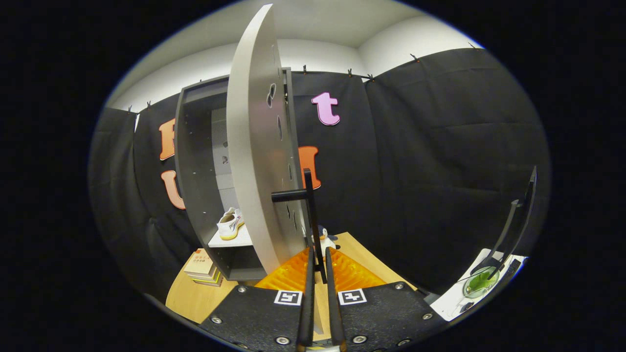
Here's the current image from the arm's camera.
Q: Compared with the dark grey open-fronted shoe cabinet at x=195, y=161, is the soft toy at x=324, y=237 closer to the camera? Return a boolean.
A: false
Q: Tell me which of the yellow sole at x=228, y=237 and the ribbed orange mat at x=288, y=273 sits nearer to the lens.
A: the ribbed orange mat
Q: Depth reading at the spot at x=360, y=196 in millimeters? No need to be exact.
A: 1028 millimetres
Q: What's the distance between the spot at x=418, y=91 and the yellow sole at x=228, y=237 in millimeters? No need to be exact.
A: 1183 millimetres
Q: Along the camera's depth axis, how much farther is the spot at x=436, y=130 than the spot at x=256, y=268 in millimeters? No need to be exact.
A: 120 millimetres
Q: Tell me how far into the scene the spot at x=395, y=229 sits, measured from the camera. Report lengths in millimeters. No need to be exact.
A: 1013 millimetres
